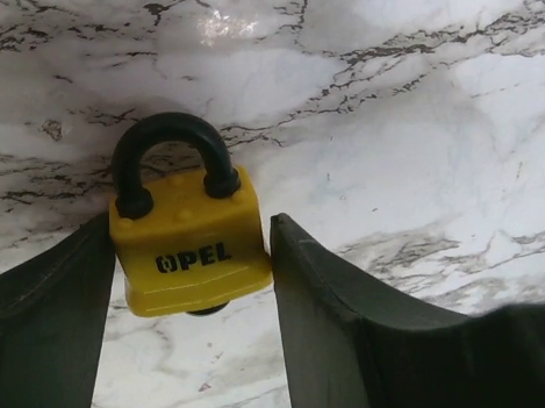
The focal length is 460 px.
Q1. To keep the shackle in view, which half of the photo should you cover, the left or right? Format: JSON
A1. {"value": "right"}

Q2. Sliding a ruler held flat across the picture from its top edge downward, which of the padlock or the shackle does the ruler reach first? Format: JSON
A2. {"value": "the shackle"}

Q3. Which thirds line could the shackle reach without crossing the centre of the frame: right or left? Format: JSON
A3. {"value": "left"}

